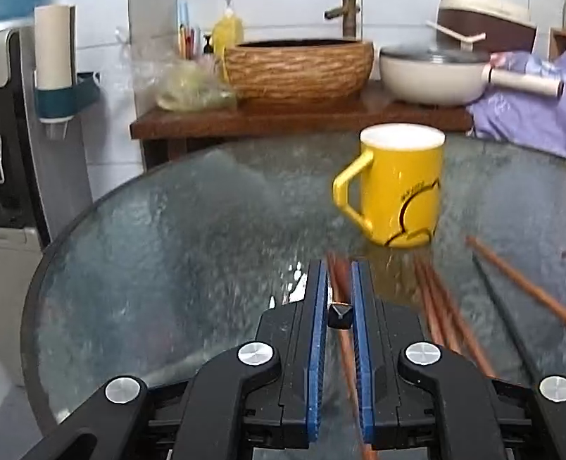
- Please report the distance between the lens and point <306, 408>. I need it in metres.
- 0.074 m
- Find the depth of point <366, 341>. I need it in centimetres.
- 8.8 cm
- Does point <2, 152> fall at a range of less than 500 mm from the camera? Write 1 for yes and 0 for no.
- 0
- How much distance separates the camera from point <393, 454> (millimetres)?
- 224 mm
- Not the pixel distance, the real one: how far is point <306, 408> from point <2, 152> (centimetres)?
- 94.1 cm
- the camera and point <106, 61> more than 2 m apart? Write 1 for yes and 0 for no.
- 0
